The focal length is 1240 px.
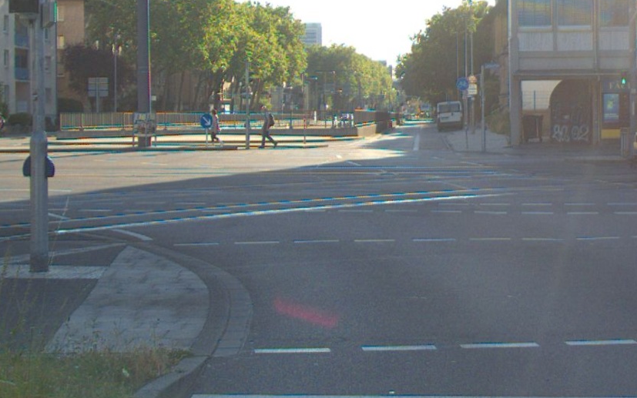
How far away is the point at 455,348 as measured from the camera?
8130mm

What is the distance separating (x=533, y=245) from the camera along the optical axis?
14174 millimetres

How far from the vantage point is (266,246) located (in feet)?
47.0

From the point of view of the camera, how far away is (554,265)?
12.2 metres

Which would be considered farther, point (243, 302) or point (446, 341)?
point (243, 302)

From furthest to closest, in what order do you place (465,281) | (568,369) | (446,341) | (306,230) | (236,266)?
(306,230)
(236,266)
(465,281)
(446,341)
(568,369)

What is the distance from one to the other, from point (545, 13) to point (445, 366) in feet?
158

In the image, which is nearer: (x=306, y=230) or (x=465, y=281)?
(x=465, y=281)

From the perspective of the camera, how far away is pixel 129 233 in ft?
52.2

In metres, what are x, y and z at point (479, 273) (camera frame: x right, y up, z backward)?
(1.53, -0.68, -11.79)

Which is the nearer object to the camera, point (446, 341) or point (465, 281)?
point (446, 341)

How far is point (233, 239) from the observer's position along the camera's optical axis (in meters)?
15.2

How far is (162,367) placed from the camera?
7.30 metres

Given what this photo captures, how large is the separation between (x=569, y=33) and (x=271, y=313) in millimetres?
46598

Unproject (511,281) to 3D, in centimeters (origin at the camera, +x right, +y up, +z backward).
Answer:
(175, -72, -1125)

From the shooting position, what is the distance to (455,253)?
1345 cm

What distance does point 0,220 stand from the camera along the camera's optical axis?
18161mm

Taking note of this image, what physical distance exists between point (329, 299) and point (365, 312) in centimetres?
58

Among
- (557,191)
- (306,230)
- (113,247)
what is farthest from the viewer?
(557,191)

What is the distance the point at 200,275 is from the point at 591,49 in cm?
4471

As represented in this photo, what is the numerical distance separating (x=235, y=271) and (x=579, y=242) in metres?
4.52

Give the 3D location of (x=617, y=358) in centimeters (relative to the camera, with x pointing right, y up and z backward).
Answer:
(187, -96, -773)

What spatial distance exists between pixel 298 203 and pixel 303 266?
8.45 metres
